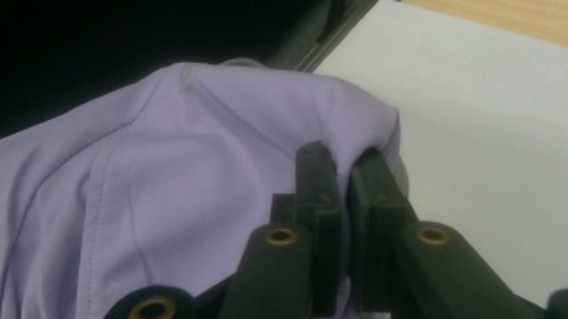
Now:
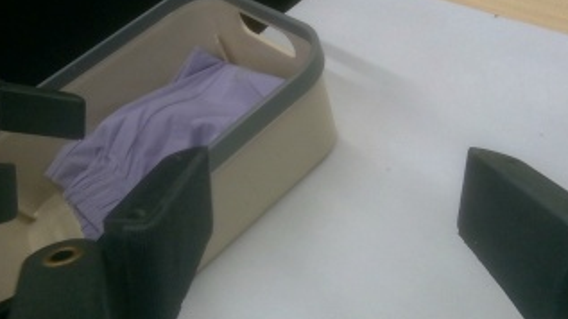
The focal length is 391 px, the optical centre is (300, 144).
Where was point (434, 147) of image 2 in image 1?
[545, 253]
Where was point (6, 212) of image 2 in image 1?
moved
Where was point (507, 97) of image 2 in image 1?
out of view
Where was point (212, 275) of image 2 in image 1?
out of view
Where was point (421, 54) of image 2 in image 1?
[504, 114]
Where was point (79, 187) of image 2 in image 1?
hidden
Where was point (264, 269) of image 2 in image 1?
out of view
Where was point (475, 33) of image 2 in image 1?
out of view
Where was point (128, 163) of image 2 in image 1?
hidden
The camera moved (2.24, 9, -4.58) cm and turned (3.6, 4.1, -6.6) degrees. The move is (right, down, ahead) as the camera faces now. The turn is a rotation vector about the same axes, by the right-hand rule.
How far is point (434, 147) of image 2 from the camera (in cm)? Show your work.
Match in image 1: (545, 253)
Lens distortion: small
Without the rotation = (545, 253) rotated by (-3.6, -4.1, 6.6) degrees = (497, 301)
Shift in y = 301 − 147 = 154 px
Pixels from centre = 301 − 144 = 157 px
Depth = (focal length × move down − pixels from centre × move ahead) / shift = (391 × 9 − 157 × (-4.58)) / 154 = (3519 − (-719.06)) / 154 = 4238.06 / 154 = 27.5 cm
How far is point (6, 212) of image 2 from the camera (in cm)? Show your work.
Match in image 1: it moved, so can't triangulate
Estimated depth ≈ 12.9 cm
